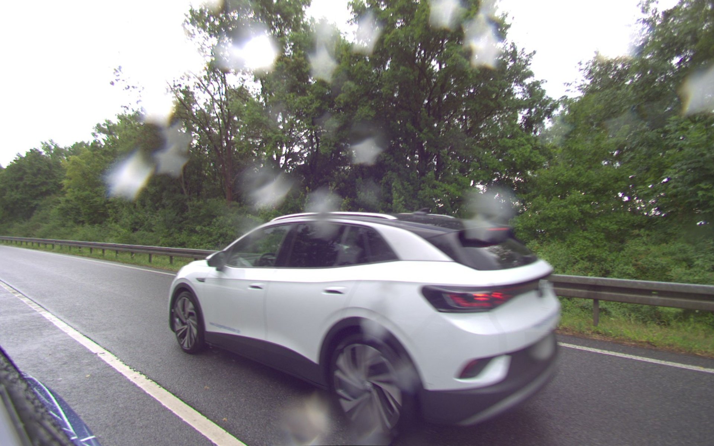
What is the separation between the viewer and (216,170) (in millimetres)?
24175

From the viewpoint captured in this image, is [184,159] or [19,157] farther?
[19,157]

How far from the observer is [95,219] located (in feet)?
104

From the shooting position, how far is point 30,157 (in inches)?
1775

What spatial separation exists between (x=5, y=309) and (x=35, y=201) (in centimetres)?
4887

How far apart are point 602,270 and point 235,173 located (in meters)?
24.0

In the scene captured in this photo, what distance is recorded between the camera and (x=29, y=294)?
28.6ft

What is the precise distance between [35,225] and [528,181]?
44.8 m

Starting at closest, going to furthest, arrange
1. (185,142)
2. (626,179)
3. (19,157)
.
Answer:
(626,179) < (185,142) < (19,157)

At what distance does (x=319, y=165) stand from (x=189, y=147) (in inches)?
451

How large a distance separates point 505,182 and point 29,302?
41.1 ft

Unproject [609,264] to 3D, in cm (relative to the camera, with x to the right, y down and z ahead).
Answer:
(126, 20, 181)

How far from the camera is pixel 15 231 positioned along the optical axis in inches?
1568

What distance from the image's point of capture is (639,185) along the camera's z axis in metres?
9.17

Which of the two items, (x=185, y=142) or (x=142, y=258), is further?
(x=185, y=142)

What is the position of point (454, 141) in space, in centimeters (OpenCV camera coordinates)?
(313, -237, 1130)

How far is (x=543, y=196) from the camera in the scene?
35.5 ft

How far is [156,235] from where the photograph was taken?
75.6 feet

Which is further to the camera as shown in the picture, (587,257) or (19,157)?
(19,157)

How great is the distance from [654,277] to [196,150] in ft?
82.5

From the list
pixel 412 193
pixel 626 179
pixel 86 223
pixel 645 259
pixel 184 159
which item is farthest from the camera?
pixel 86 223

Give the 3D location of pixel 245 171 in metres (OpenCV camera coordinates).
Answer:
(-7.12, -3.29, 25.00)

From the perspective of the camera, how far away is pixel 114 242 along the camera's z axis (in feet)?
71.2
